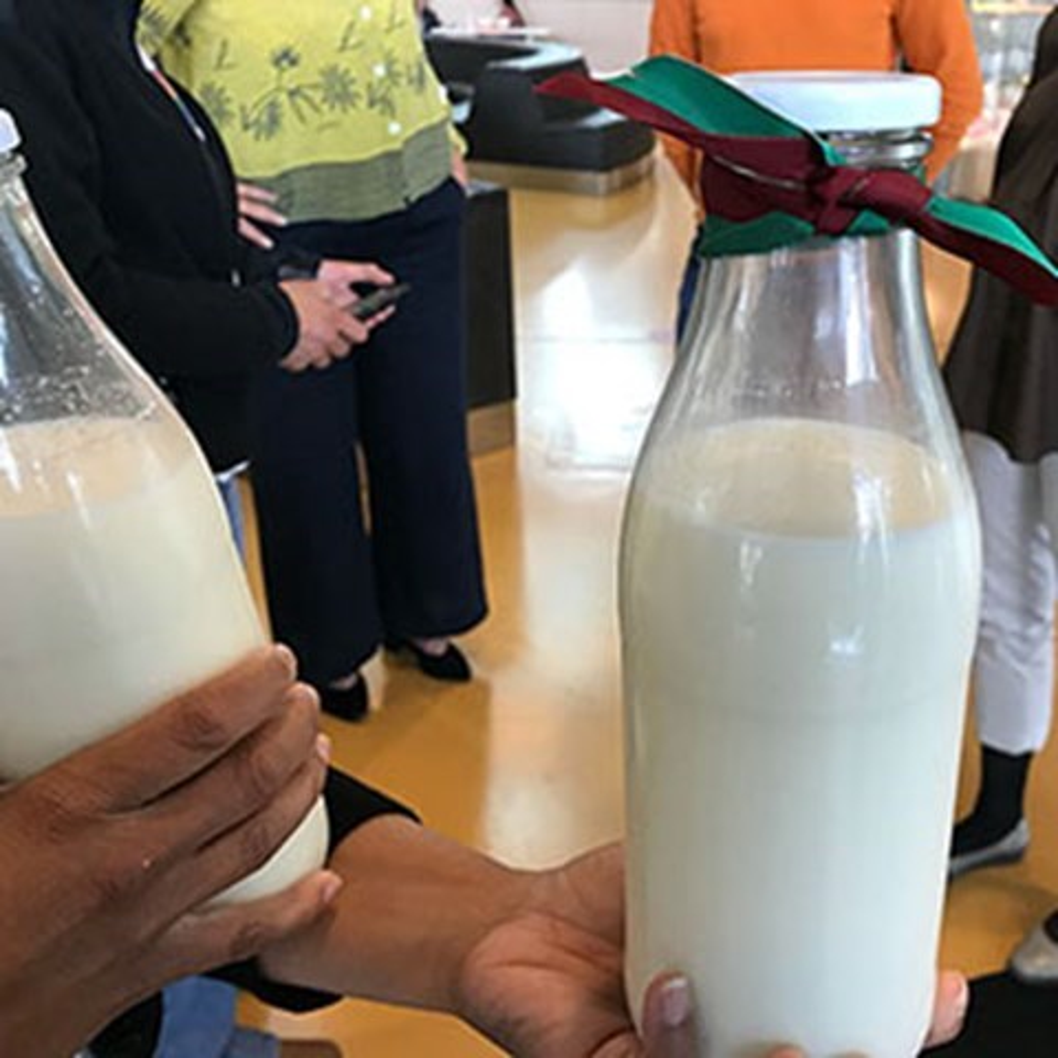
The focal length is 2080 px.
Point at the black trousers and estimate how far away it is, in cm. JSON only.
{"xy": [402, 459], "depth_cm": 382.6}
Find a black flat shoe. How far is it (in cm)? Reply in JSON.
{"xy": [435, 662], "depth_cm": 403.8}
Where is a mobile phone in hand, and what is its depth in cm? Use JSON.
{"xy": [380, 300], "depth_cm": 343.5}
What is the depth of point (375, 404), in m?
3.784
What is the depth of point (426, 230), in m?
3.653
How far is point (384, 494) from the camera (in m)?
3.890
